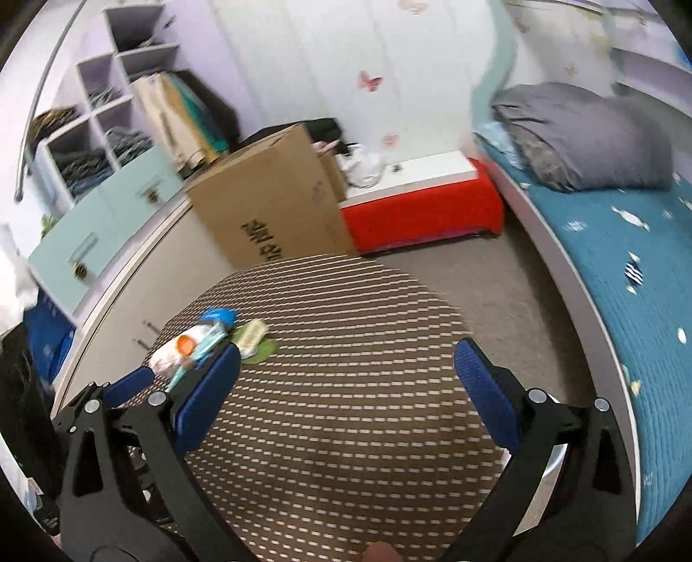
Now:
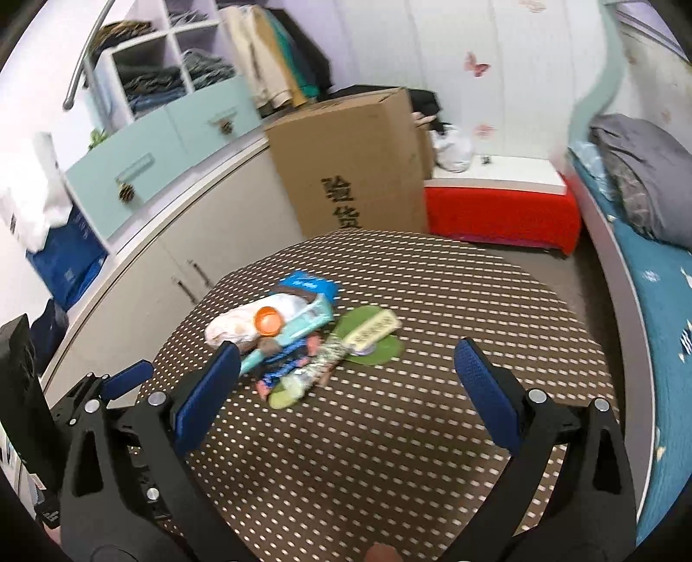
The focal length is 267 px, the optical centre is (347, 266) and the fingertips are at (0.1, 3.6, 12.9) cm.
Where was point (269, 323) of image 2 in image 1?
[186, 347]
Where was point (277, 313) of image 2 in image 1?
[190, 339]
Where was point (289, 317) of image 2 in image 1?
[199, 340]
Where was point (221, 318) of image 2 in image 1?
[158, 351]
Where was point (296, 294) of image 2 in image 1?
[207, 324]
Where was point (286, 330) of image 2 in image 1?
[197, 349]
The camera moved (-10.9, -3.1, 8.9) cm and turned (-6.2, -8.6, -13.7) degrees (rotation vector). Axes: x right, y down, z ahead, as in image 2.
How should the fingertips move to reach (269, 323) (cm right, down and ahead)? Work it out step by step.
Match in image 1: (186, 347)
Lens distortion: too large to triangulate
Depth ≈ 25.5 cm
Right of the camera ≈ -7.8 cm
Down from the camera ≈ 5.8 cm
Offset = (right, down, depth) - fingertips = (-7.8, 5.8, 25.5) - (0.1, 3.6, 12.9) = (-7.9, 2.2, 12.6) cm
Between the fingers? no
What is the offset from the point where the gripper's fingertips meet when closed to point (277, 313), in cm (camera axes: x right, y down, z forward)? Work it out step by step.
Match in image 1: (190, 339)
Lens distortion: too large to triangulate
Depth ≈ 25.9 cm
Right of the camera ≈ -7.0 cm
Down from the camera ≈ 4.7 cm
Offset = (right, down, depth) - fingertips = (-7.0, 4.7, 25.9) - (0.1, 3.6, 12.9) = (-7.1, 1.1, 13.0) cm
Between the fingers? no
